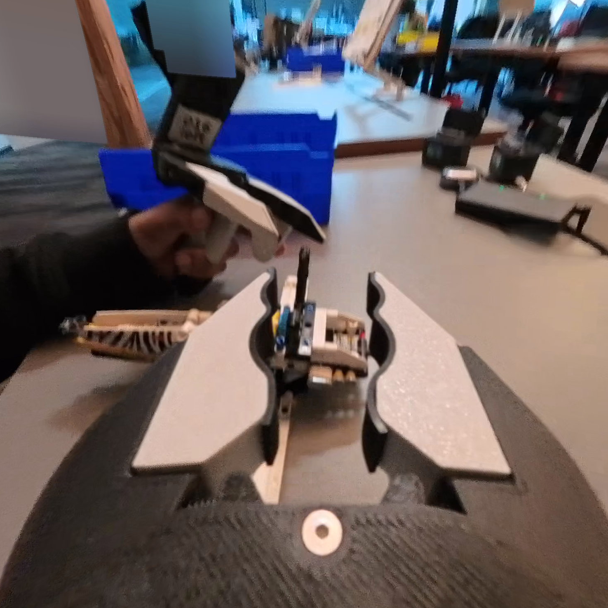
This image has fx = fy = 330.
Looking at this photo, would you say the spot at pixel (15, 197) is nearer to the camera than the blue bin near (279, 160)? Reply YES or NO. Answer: NO
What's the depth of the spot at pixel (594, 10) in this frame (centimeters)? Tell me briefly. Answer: Close to 220 centimeters.
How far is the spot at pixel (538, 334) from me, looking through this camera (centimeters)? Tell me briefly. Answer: Approximately 27 centimeters.
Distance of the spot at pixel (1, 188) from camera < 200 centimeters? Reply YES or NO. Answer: NO
